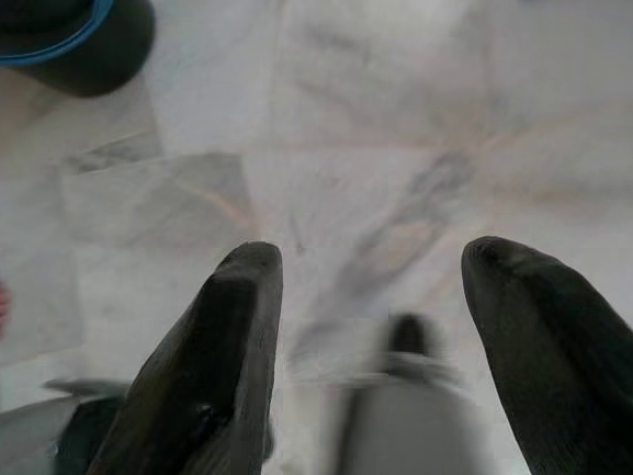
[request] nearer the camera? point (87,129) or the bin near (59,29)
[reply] bin near (59,29)
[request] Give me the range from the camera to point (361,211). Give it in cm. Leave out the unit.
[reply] 66.6
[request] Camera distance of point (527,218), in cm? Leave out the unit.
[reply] 62.6
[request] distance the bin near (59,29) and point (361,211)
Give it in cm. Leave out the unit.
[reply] 47.0
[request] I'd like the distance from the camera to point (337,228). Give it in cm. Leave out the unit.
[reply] 67.1
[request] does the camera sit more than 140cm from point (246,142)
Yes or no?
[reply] no
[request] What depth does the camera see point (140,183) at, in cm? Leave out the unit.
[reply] 75.8
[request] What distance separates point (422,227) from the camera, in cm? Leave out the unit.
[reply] 65.0
